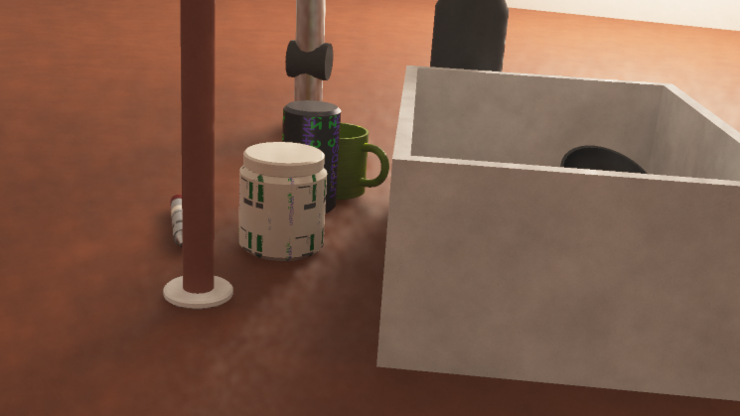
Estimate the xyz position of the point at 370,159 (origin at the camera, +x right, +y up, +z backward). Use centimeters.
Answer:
(0.1, 6.9, -124.6)

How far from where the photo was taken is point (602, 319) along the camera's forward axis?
0.659m

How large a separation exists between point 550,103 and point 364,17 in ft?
6.212

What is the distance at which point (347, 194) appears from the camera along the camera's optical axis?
1.068m

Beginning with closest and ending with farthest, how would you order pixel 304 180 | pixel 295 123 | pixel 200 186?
pixel 200 186 < pixel 304 180 < pixel 295 123

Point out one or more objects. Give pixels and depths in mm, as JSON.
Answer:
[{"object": "jar", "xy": [282, 201], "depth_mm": 846}]

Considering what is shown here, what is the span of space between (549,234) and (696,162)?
0.285 metres

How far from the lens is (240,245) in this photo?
88.8 centimetres

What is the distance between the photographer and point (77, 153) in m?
1.182

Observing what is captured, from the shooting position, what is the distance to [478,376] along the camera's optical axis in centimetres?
68.1

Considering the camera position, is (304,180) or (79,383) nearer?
(79,383)

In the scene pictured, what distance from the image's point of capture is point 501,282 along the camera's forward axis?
65.5 centimetres

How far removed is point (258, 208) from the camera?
85.3cm

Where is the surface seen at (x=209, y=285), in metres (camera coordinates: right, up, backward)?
(-0.144, -0.069, -0.774)

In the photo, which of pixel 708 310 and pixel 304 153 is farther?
pixel 304 153

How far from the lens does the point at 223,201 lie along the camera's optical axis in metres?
1.035

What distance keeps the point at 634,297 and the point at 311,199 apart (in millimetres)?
336

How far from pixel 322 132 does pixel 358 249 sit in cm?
14.6
